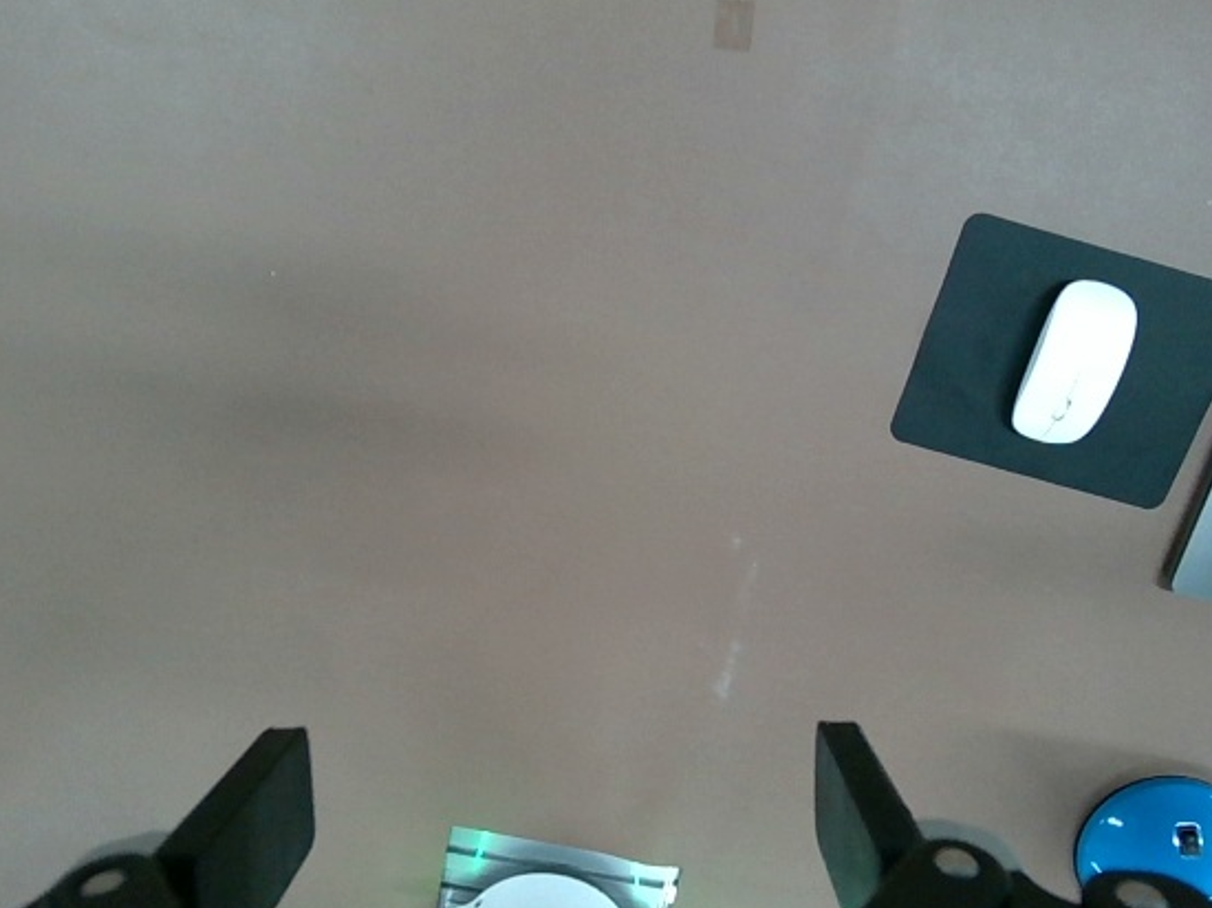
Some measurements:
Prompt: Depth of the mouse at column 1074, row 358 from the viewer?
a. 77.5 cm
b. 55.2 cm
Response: b. 55.2 cm

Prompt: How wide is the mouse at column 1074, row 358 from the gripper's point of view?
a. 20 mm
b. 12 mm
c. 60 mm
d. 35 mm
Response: c. 60 mm

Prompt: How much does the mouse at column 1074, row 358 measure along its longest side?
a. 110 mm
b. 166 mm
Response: a. 110 mm

